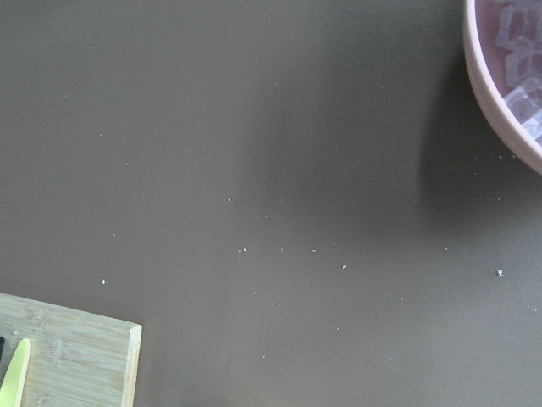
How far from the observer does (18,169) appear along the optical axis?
0.346 metres

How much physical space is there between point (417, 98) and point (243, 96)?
0.126 m

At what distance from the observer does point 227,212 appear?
299mm

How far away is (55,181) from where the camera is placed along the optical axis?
336mm

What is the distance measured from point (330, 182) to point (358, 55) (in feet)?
0.307

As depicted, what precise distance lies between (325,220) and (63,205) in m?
0.223

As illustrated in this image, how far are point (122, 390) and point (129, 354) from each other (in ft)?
0.090

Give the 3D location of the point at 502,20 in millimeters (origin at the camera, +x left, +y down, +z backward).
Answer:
(-139, -109, -235)

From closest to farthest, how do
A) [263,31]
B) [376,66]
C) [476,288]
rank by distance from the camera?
[476,288], [376,66], [263,31]

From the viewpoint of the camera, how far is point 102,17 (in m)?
0.332

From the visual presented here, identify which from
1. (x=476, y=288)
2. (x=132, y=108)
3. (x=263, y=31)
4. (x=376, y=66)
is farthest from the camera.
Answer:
(x=132, y=108)

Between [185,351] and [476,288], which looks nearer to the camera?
[476,288]

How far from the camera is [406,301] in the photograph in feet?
0.877

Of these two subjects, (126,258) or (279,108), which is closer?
(279,108)

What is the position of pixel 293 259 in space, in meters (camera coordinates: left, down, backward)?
(-0.016, 0.041, -0.286)

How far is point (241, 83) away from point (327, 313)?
0.183 meters

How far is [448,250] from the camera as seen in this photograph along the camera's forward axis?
0.862ft

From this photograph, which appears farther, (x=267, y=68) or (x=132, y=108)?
(x=132, y=108)

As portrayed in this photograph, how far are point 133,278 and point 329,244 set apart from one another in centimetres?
16.0

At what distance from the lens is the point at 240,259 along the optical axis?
295mm

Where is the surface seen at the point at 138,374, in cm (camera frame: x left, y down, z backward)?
(10.6, 13.6, -31.0)

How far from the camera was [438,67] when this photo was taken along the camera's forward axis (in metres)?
0.269

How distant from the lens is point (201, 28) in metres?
0.311
